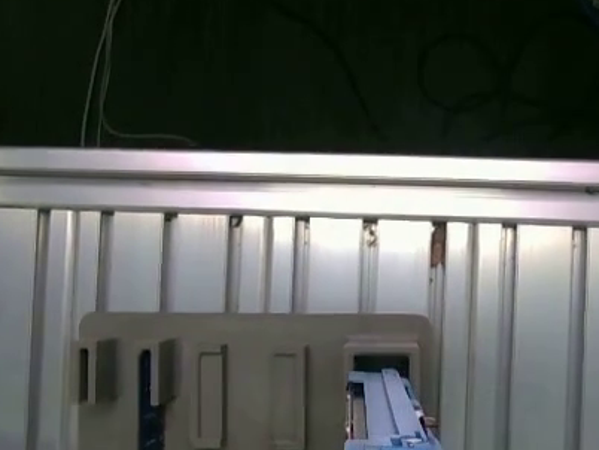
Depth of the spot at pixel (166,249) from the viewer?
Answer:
about 36.4 cm
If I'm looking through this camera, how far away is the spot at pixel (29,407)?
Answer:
about 36.5 cm
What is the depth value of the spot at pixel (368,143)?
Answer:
about 119.1 cm
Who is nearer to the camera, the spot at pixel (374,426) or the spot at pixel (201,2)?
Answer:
the spot at pixel (374,426)
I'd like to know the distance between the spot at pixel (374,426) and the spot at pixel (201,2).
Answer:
about 124.5 cm
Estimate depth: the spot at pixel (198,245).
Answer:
about 36.0 cm
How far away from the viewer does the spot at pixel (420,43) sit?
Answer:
about 119.1 cm
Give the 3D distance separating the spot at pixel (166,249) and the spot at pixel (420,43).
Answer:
about 96.4 cm
